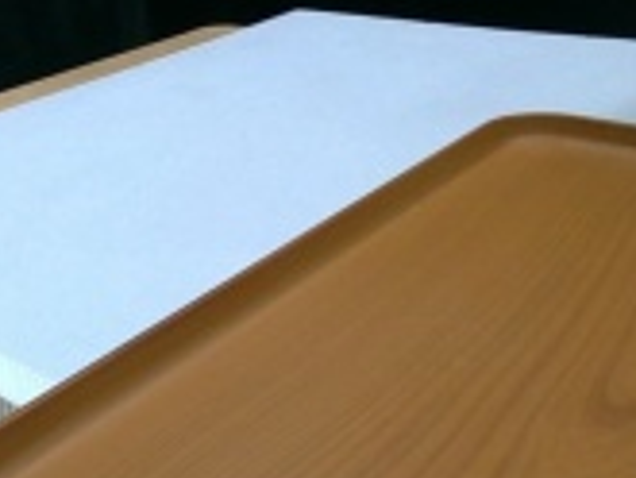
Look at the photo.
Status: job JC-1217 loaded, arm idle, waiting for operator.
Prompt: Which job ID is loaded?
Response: JC-1217

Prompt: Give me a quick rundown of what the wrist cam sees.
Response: A brown tray-like piece with a raised rim and a rounded corner fills the lower right. Behind it is a flat, pale bluish-white surface with a tan edge showing at the upper left. The background along the top is very dark.

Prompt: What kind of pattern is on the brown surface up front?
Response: Wood grain

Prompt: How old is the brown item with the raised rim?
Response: Can't tell from the photo

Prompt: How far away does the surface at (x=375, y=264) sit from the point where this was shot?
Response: roughly 32.0 cm

